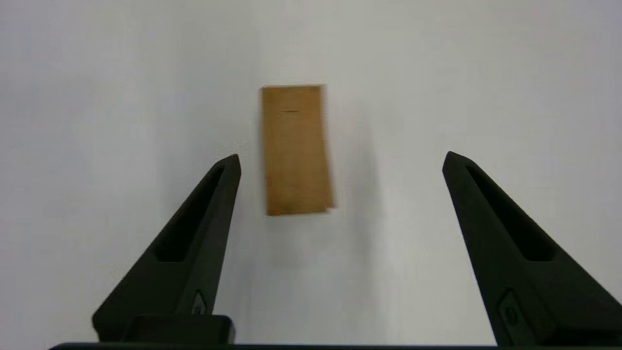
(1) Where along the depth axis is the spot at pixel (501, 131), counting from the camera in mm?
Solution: 219 mm
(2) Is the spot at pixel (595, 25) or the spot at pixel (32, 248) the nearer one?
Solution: the spot at pixel (32, 248)
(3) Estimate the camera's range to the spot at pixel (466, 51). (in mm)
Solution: 220 mm
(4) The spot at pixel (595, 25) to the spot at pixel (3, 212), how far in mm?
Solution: 416 mm
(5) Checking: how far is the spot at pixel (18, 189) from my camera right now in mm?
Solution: 188 mm
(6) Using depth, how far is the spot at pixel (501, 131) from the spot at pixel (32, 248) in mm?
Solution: 312 mm
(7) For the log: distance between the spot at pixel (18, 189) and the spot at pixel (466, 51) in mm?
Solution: 304 mm
